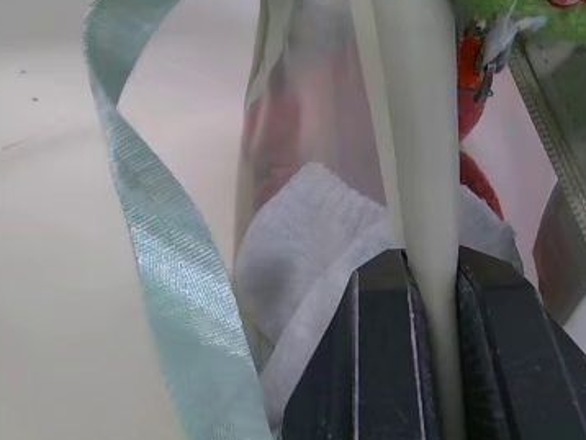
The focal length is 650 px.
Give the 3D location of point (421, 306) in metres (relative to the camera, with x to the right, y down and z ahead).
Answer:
(0.015, 0.010, 0.074)

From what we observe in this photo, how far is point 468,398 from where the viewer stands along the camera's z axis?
69mm

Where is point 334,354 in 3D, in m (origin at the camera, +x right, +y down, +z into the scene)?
(0.004, 0.014, 0.068)

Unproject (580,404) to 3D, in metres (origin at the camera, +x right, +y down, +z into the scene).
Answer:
(0.028, 0.018, 0.059)

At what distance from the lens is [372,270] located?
0.256 feet

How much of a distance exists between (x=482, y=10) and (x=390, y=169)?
0.032 meters

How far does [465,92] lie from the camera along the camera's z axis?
0.106 meters

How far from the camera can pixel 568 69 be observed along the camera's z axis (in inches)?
4.57

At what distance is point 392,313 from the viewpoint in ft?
0.231

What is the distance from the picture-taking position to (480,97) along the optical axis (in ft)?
0.352

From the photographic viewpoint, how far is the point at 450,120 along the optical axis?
0.303 ft

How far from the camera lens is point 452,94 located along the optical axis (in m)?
0.095

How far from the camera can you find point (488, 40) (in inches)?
4.10
